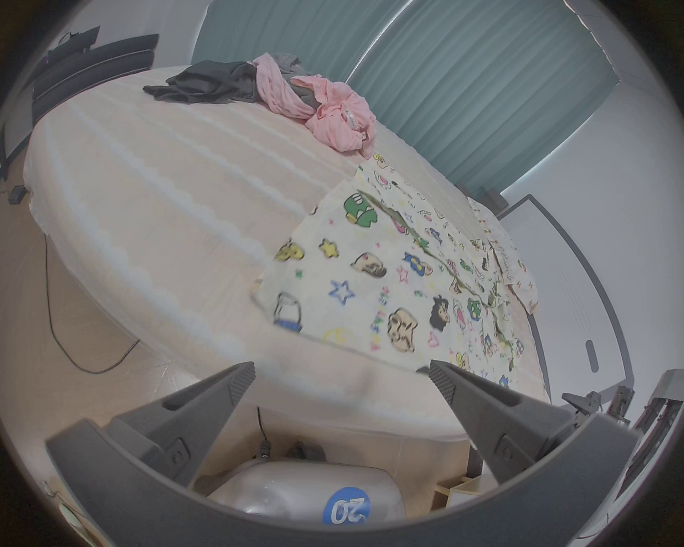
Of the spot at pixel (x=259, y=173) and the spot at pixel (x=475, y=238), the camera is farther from the spot at pixel (x=475, y=238).
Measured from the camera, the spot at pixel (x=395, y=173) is 16in away.
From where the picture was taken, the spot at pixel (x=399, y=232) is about 11in away.
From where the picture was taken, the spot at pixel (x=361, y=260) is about 8in away.
